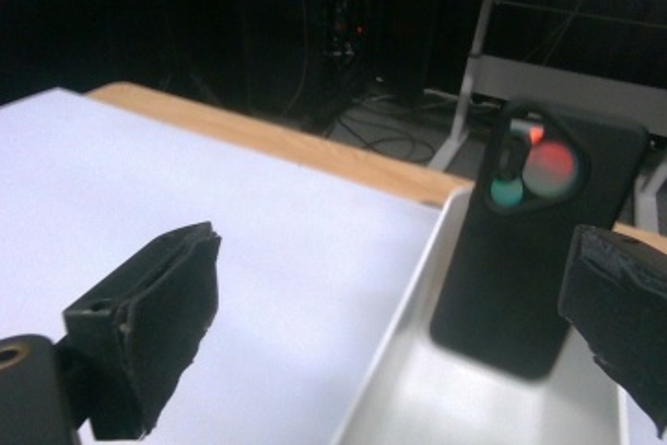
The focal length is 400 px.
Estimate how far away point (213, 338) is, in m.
0.273
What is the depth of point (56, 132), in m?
0.472
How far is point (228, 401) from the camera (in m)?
0.241
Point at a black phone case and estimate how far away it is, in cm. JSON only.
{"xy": [497, 321], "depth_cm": 25.1}
